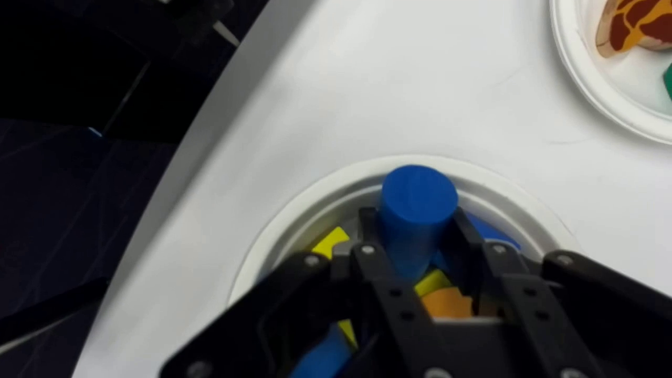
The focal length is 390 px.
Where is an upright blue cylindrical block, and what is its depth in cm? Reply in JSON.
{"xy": [418, 197], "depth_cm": 15.6}
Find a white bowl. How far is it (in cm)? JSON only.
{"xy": [314, 197], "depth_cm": 19.3}
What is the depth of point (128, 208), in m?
0.968
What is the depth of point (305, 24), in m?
0.208
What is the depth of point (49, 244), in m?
0.982
